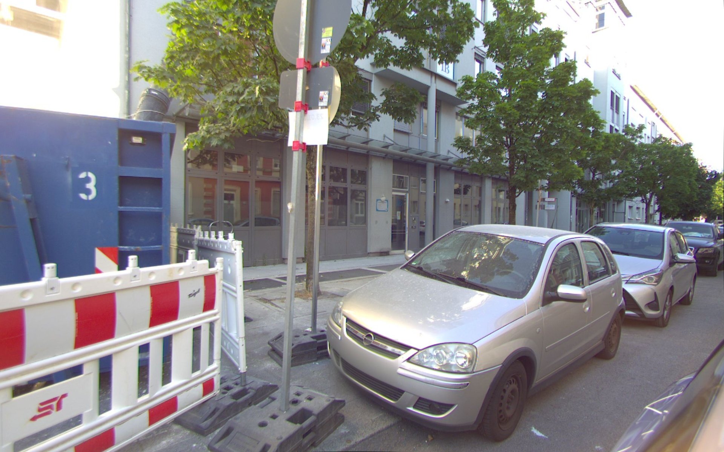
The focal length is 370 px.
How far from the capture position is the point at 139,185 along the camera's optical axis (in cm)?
310

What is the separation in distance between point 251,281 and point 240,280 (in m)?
0.32

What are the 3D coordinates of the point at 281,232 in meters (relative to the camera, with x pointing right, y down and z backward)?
(-2.16, 0.32, -10.74)

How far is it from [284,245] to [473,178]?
10.6 m

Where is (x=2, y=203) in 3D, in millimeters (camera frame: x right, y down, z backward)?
(-2442, -117, -2573)

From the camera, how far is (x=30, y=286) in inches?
102

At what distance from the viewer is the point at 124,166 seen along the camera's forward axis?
2.93 metres

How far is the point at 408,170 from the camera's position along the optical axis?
14.5m

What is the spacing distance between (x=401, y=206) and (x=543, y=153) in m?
7.67

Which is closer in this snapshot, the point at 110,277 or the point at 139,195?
the point at 110,277

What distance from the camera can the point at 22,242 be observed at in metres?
2.53

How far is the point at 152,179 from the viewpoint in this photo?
3.14m

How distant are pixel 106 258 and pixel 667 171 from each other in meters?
32.5

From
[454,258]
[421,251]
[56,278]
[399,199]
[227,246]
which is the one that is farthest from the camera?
[399,199]

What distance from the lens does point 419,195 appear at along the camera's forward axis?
17.5m

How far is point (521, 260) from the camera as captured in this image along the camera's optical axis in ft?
11.1

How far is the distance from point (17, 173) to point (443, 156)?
13.2 m

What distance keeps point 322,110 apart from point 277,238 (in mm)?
8645

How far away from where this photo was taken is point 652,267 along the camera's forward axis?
5.62 meters

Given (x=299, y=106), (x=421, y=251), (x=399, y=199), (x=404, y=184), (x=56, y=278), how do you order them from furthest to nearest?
1. (x=404, y=184)
2. (x=399, y=199)
3. (x=421, y=251)
4. (x=56, y=278)
5. (x=299, y=106)

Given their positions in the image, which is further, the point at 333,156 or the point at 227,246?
the point at 333,156

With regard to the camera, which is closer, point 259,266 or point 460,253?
point 460,253

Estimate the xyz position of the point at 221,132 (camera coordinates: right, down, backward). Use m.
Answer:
(-3.44, -2.18, -9.50)
